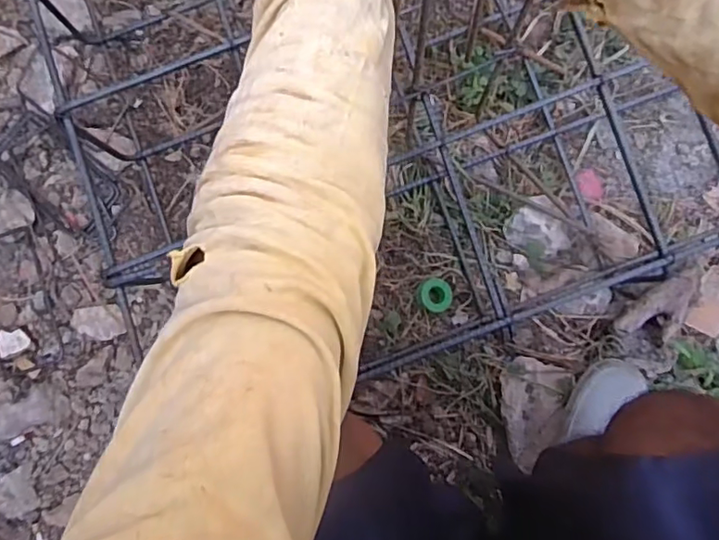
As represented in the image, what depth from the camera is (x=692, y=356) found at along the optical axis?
0.73 metres

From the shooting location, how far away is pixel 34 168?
83.4 centimetres

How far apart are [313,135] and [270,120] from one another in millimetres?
22

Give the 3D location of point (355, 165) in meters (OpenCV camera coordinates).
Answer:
(-0.002, -0.054, 0.294)

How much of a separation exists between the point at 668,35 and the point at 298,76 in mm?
169

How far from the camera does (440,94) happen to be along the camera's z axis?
80.5 cm

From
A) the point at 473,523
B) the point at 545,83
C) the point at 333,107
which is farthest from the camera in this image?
the point at 545,83

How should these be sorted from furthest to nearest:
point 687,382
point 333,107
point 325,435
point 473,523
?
1. point 687,382
2. point 473,523
3. point 333,107
4. point 325,435

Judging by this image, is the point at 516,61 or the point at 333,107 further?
the point at 516,61

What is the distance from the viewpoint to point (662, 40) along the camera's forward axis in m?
0.25

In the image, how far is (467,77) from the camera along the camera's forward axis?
2.539 ft

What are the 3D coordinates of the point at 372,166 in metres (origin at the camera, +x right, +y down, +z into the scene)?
(0.007, -0.055, 0.302)

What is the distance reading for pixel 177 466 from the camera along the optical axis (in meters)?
0.21

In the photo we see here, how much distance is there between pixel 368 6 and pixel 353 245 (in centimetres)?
13.8

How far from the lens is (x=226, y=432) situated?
0.22m

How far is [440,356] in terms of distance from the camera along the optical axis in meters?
0.74

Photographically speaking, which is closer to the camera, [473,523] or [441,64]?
[473,523]

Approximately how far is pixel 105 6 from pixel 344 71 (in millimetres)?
760

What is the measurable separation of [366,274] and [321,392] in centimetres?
6.9

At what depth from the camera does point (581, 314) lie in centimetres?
75.2

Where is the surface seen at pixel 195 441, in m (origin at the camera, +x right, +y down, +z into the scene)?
(-0.062, 0.065, 0.216)

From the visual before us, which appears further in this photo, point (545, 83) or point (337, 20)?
point (545, 83)
